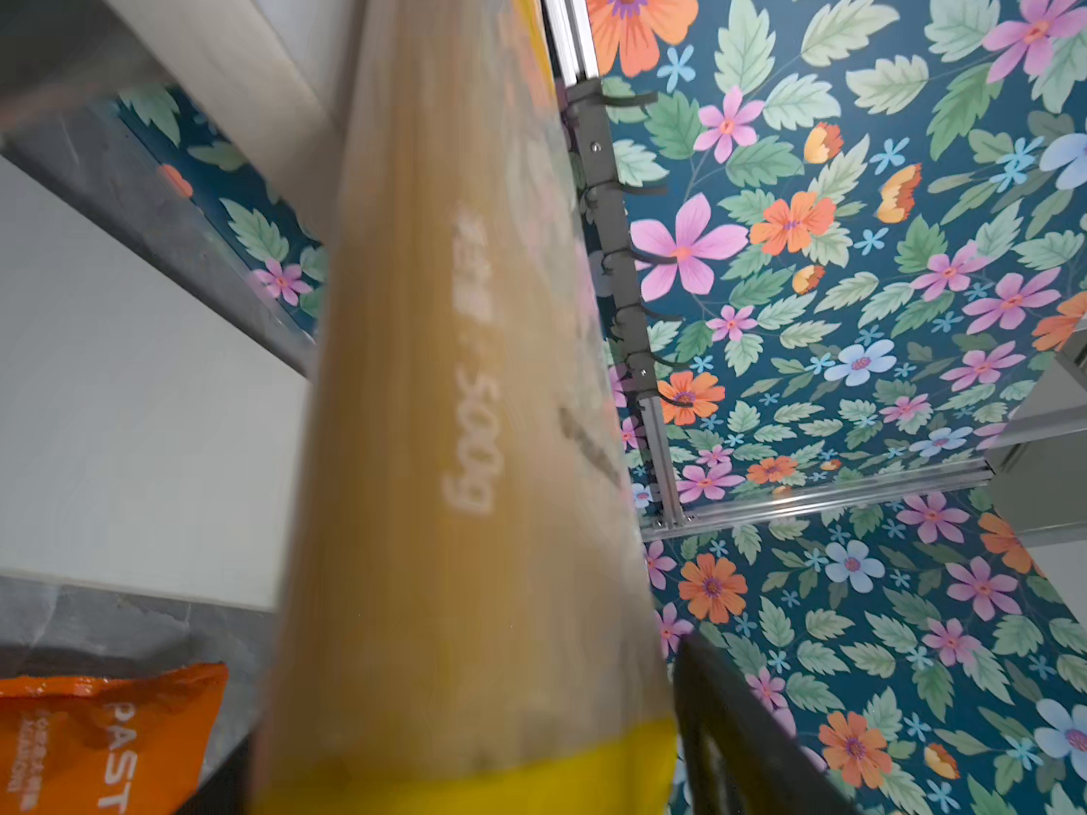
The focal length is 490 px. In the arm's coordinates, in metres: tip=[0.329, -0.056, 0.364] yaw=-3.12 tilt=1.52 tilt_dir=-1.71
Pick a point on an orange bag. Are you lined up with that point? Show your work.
Orange bag: pixel (68, 744)
Going straight down, the gripper lands: left of the picture
Error right in the picture ≈ 0.117 m
Error up in the picture ≈ 0.063 m
Picture right, in the arm's axes = (cos(yaw), sin(yaw)) = (cos(-3.12), sin(-3.12)) = (-1.000, -0.022)
Picture up, in the arm's axes = (-sin(yaw), cos(yaw)) = (0.022, -1.000)
Move = error right * picture right + error up * picture up = 0.117 * (-1.000, -0.022) + 0.063 * (0.022, -1.000) = (-0.116, -0.066) m
Goal = tip + move = (0.329, -0.056) + (-0.116, -0.066) = (0.213, -0.122) m
Length of the move = sqrt((-0.116)^2 + (-0.066)^2) = 0.133 m
Lined up (within 0.02 m)? 0.133 >= 0.02, so no
